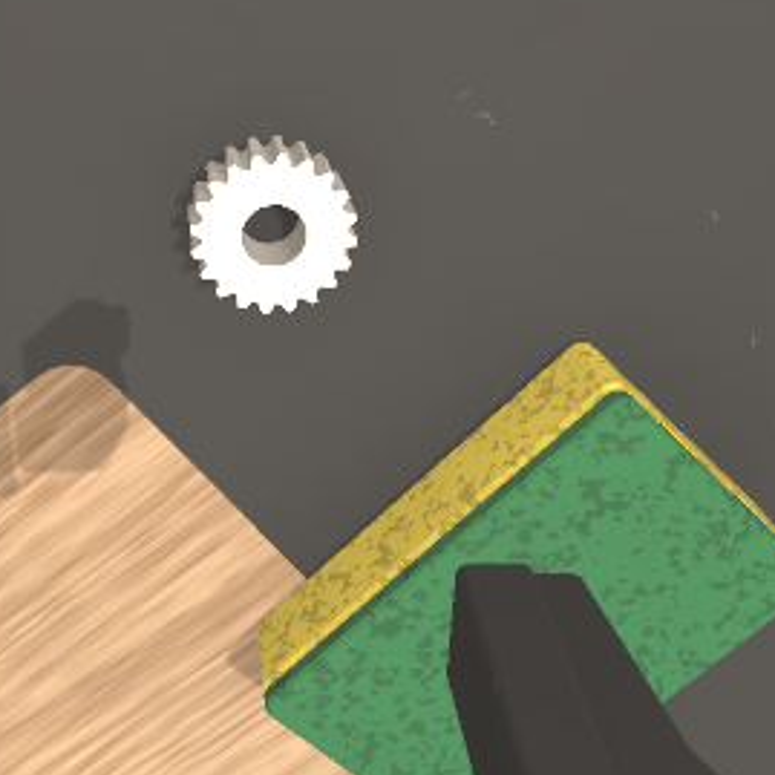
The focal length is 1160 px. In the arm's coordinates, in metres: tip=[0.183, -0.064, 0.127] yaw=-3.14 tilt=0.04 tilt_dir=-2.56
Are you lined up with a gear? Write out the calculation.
Gear: at (289, 254)
Where the gripper would land: (145, 141)
Error right in the image: about 0.031 m
Error up in the image: about -0.023 m
Image right, in the arm's axes = (cos(yaw), sin(yaw)) = (cos(-3.14), sin(-3.14)) = (-1.000, -0.002)
Image up, in the arm's axes = (-sin(yaw), cos(yaw)) = (0.002, -1.000)
Move = error right * image right + error up * image up = 0.031 * (-1.000, -0.002) + (-0.023) * (0.002, -1.000) = (-0.031, 0.023) m
Goal = tip + move = (0.183, -0.064) + (-0.031, 0.023) = (0.152, -0.041) m
Length of the move = sqrt((-0.031)^2 + 0.023^2) = 0.039 m
Lined up (within 0.02 m)? 0.039 >= 0.02, so no
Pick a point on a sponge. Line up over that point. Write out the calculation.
Sponge: at (548, 511)
Where the gripper would land: (145, 141)
Error right in the image: about 0.088 m
Error up in the image: about -0.078 m
Image right, in the arm's axes = (cos(yaw), sin(yaw)) = (cos(-3.14), sin(-3.14)) = (-1.000, -0.002)
Image up, in the arm's axes = (-sin(yaw), cos(yaw)) = (0.002, -1.000)
Move = error right * image right + error up * image up = 0.088 * (-1.000, -0.002) + (-0.078) * (0.002, -1.000) = (-0.088, 0.078) m
Goal = tip + move = (0.183, -0.064) + (-0.088, 0.078) = (0.095, 0.014) m
Length of the move = sqrt((-0.088)^2 + 0.078^2) = 0.118 m
Lined up already (within 0.02 m)? 0.118 >= 0.02, so no
